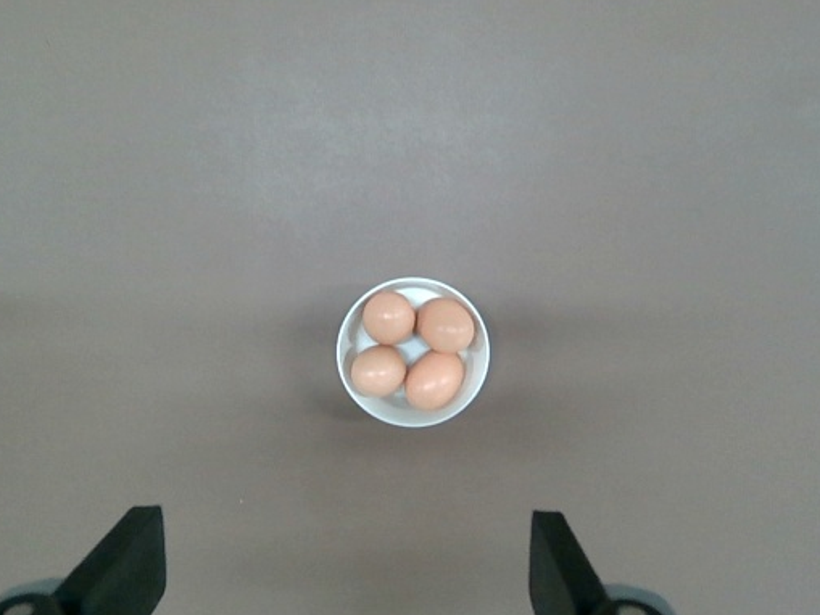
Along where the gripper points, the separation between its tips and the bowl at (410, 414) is 12.9 in.
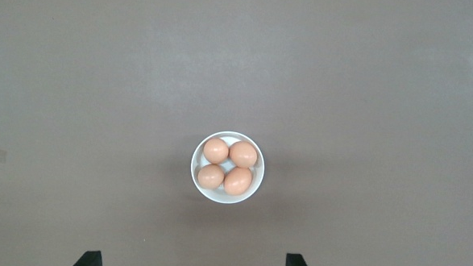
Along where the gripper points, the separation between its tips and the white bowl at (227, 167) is 14.5 in.
